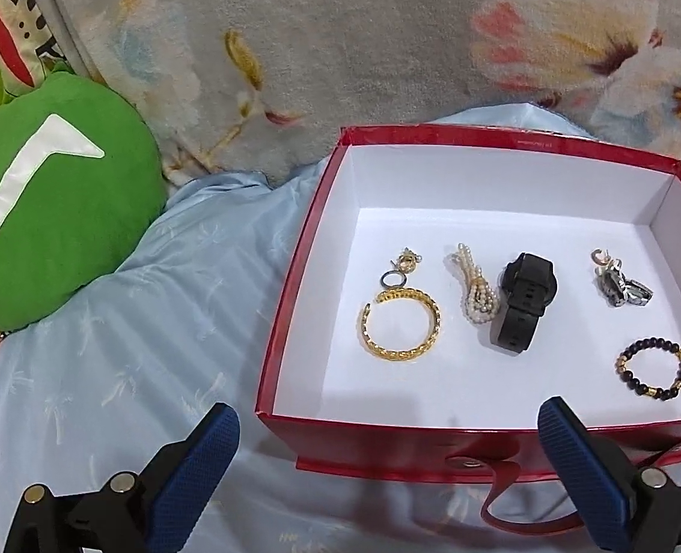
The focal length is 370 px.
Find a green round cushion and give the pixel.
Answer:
(37, 217)

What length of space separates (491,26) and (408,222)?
0.20 meters

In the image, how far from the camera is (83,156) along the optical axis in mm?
339

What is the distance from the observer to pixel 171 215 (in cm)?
41.4

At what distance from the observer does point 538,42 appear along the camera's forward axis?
24.7 cm

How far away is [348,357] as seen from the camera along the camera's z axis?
10.05 inches

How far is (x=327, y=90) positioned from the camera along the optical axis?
13.30 inches

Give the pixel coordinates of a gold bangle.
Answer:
(401,325)

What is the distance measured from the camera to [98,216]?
1.192ft

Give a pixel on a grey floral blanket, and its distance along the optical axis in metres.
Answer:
(386,25), 0.272 metres

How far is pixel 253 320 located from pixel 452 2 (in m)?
0.31

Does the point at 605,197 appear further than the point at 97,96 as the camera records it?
No

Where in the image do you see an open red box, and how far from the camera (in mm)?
[290,289], 191 mm

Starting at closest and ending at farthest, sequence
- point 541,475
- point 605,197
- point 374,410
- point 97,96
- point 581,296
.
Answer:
point 541,475 < point 374,410 < point 581,296 < point 605,197 < point 97,96

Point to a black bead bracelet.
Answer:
(653, 370)

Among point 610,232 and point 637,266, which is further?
point 610,232

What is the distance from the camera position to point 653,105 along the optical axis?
249 millimetres

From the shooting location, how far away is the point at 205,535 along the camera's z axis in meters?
0.17

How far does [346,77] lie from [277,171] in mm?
150

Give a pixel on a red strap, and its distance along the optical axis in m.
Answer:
(502, 479), 0.134 m

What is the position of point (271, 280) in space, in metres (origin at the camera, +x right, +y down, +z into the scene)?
(-0.057, 0.003, 0.303)

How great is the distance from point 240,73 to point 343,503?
14.98 inches

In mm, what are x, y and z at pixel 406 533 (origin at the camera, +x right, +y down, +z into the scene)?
(32, 143, 167)
